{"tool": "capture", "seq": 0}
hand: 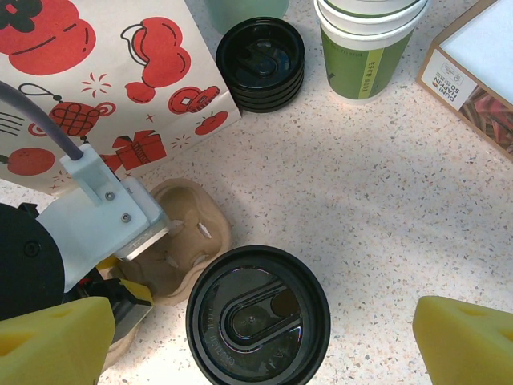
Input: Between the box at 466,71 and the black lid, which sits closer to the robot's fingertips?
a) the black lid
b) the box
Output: a
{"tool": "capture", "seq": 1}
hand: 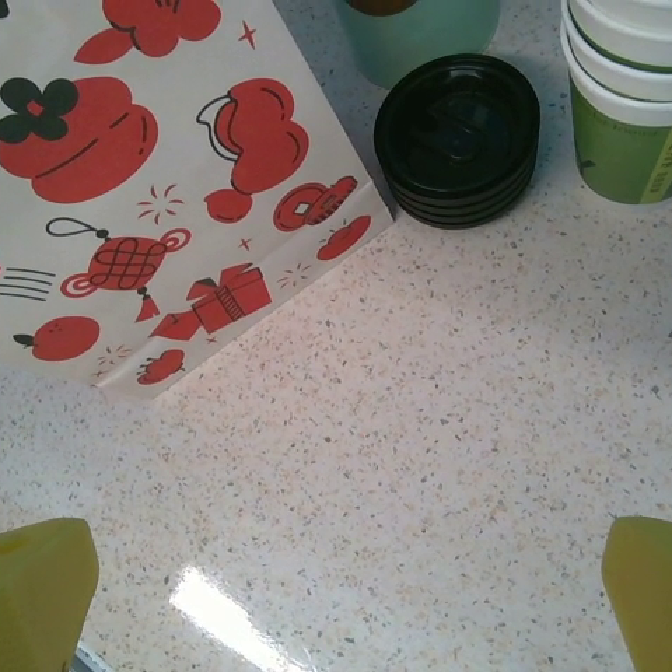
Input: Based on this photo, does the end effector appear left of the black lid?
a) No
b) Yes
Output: b
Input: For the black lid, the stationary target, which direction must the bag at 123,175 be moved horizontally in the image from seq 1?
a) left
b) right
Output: b
